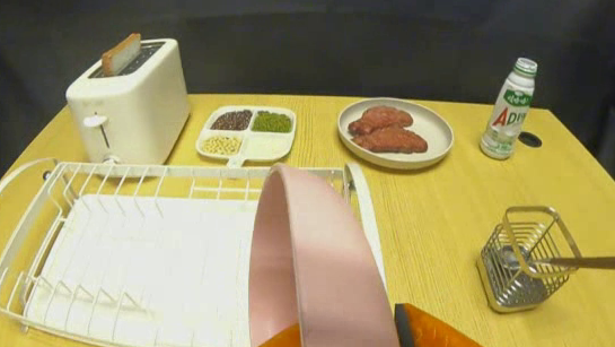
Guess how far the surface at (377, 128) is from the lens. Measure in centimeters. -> 63cm
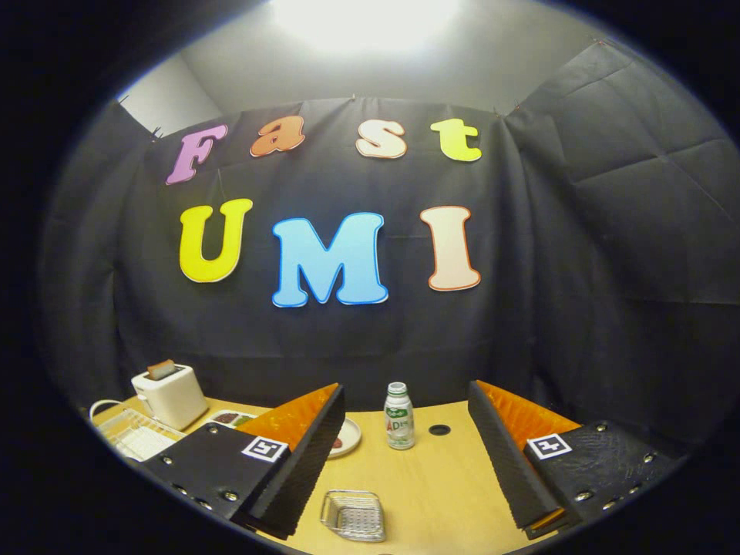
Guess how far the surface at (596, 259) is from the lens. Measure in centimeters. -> 46cm
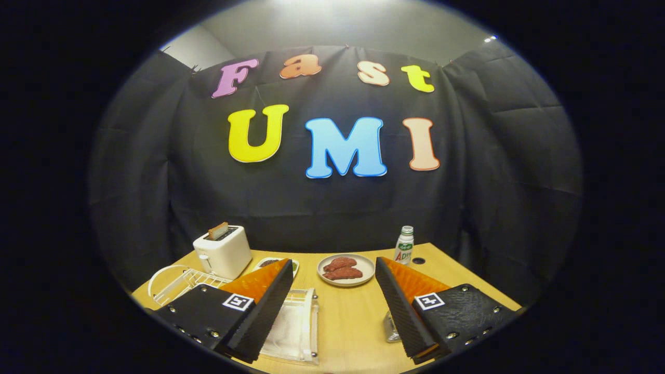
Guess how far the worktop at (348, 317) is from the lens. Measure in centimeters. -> 30cm
